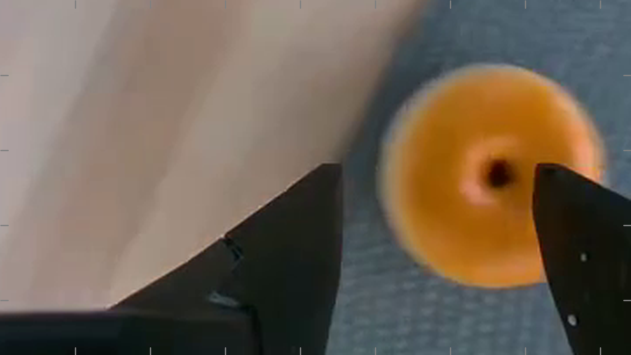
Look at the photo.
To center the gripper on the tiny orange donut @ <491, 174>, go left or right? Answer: Relative to the end effector, the tiny orange donut @ <491, 174> falls on the right.
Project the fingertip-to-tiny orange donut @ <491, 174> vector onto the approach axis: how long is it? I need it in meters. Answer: Depth-wise, along the approach, the tiny orange donut @ <491, 174> lies in front of the fingers by 0.017m.
